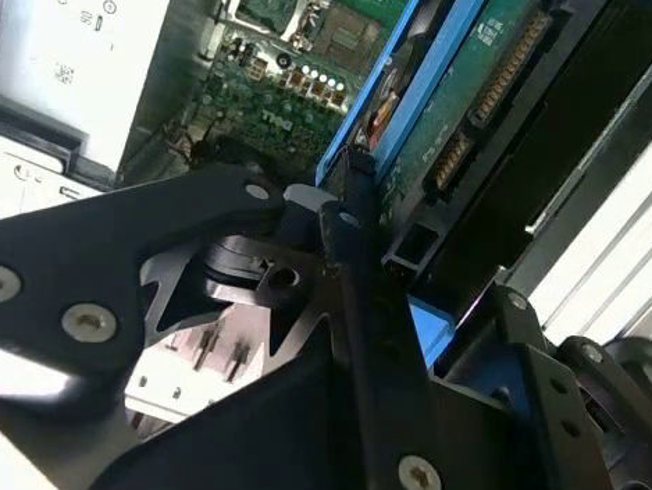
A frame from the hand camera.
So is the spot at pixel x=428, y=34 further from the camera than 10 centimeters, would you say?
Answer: Yes
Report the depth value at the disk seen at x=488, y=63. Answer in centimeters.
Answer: About 10.8 centimeters.
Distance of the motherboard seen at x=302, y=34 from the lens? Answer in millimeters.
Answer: Looks like 415 millimeters.
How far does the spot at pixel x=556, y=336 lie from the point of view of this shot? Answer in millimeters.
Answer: Somewhere near 571 millimeters.
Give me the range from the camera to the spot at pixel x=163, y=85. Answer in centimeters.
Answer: The depth is 35.1 centimeters.
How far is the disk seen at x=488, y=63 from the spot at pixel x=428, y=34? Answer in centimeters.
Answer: Best guess: 6.2 centimeters.
